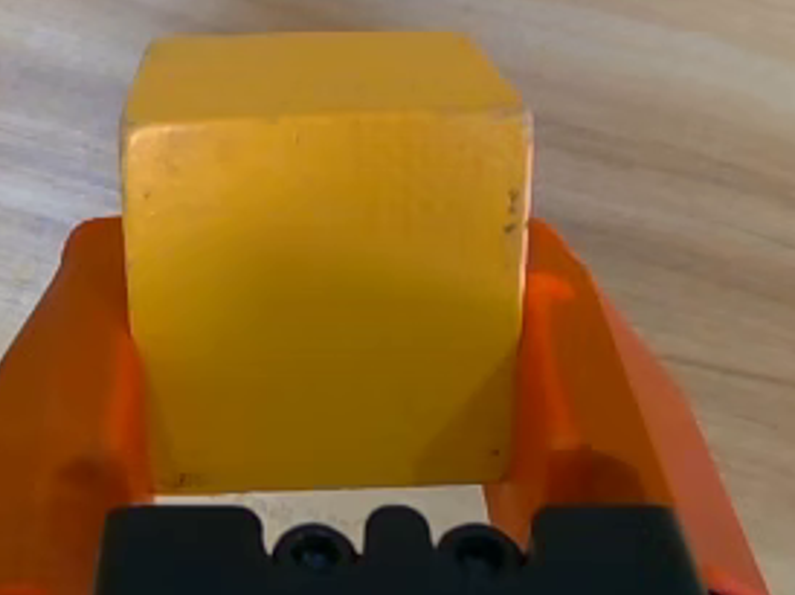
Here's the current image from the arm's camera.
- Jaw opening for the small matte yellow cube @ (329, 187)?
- 3.8 cm
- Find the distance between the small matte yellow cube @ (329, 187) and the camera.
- 10.7 cm
